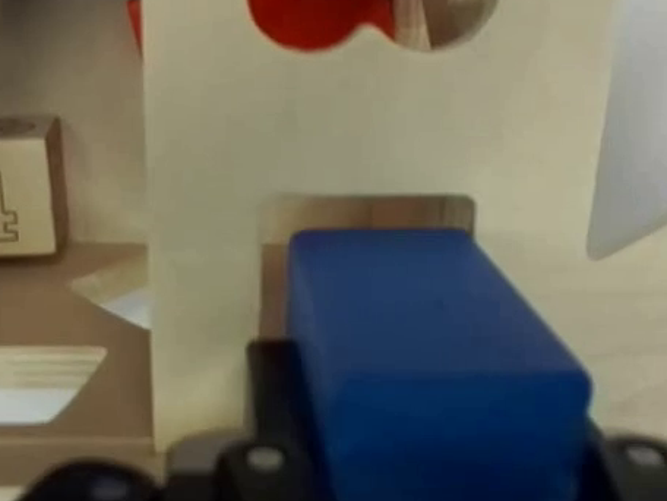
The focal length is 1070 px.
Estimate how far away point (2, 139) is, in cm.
26.9
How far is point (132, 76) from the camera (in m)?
0.289
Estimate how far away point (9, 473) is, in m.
0.184
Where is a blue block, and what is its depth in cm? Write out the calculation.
Position in the image: (439, 378)
Edges: (313, 411), (587, 411)
Apparent span = 587 − 313 = 274 px
Actual span ≈ 3.2 cm
Depth = focal length × actual span / apparent span = 1070 × 3.2 / 274 = 12.5 cm
